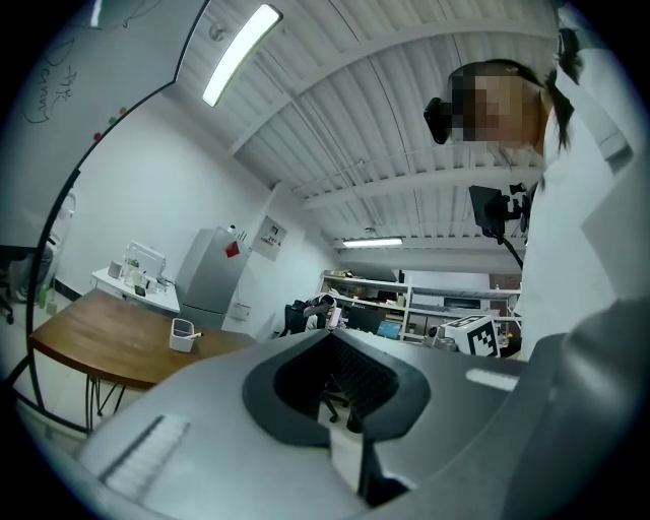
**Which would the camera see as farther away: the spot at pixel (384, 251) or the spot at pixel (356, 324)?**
the spot at pixel (384, 251)

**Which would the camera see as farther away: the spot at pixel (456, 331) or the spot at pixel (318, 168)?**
the spot at pixel (318, 168)

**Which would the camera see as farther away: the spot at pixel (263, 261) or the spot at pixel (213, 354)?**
the spot at pixel (263, 261)

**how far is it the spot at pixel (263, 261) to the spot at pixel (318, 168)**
1.66 metres

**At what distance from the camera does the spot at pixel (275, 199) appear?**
2.42 metres

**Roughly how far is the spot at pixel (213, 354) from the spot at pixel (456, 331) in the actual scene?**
0.82 metres

